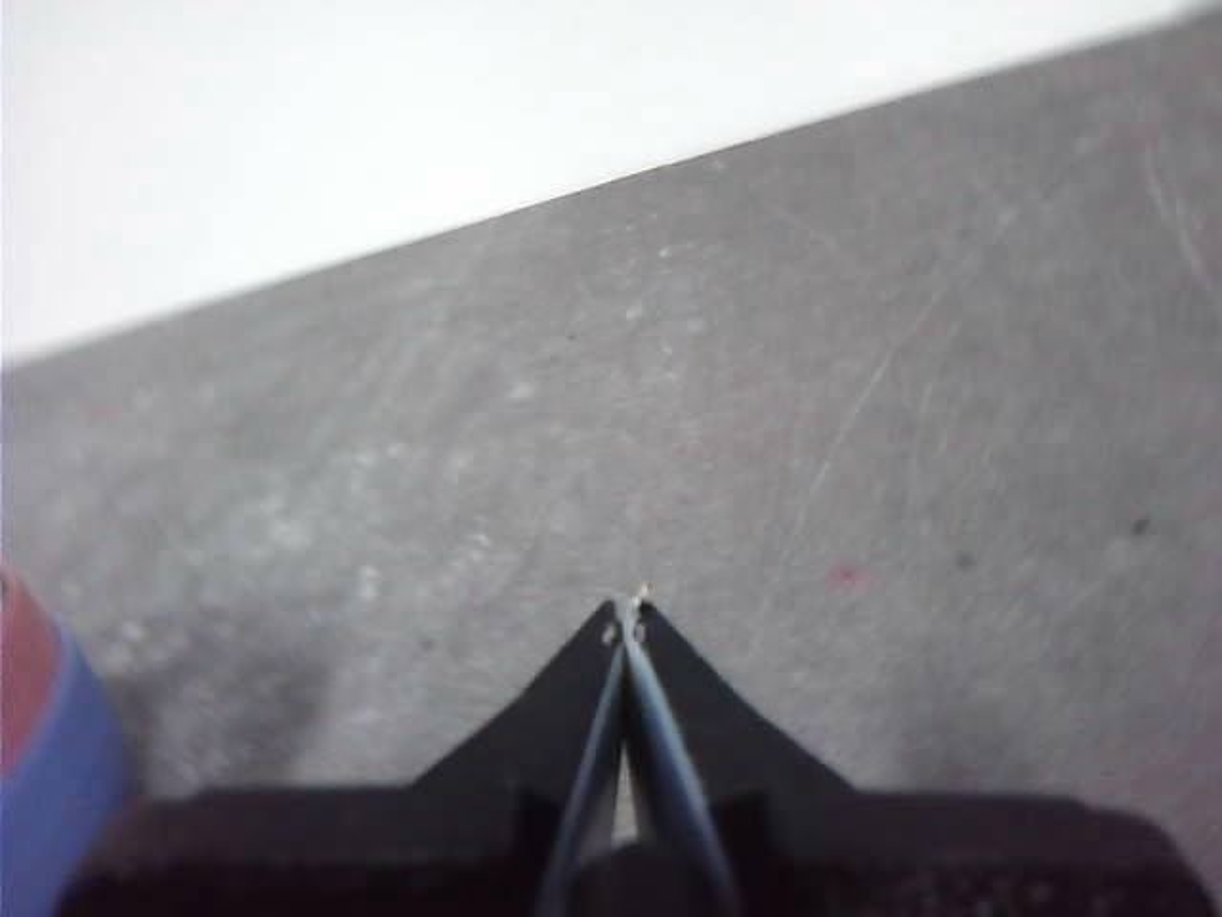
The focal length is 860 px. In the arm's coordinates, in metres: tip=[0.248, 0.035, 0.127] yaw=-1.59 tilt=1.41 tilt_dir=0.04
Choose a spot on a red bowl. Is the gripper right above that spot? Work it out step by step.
Red bowl: pixel (23, 660)
Going straight down, the gripper lands: below the image
Offset right in the image ≈ -0.185 m
Offset up in the image ≈ 0.075 m
Image right, in the arm's axes = (cos(yaw), sin(yaw)) = (cos(-1.59), sin(-1.59)) = (-0.019, -1.000)
Image up, in the arm's axes = (-sin(yaw), cos(yaw)) = (1.000, -0.019)
Move = offset right × image right + offset up × image up = -0.185 × (-0.019, -1.000) + 0.075 × (1.000, -0.019) = (0.079, 0.184) m
New position = tip + move = (0.248, 0.035) + (0.079, 0.184) = (0.327, 0.219) m
Distance to move = √(0.079² + 0.184²) = 0.200 m
Lined up (within 0.02 m)? 0.200 ≥ 0.02, so no
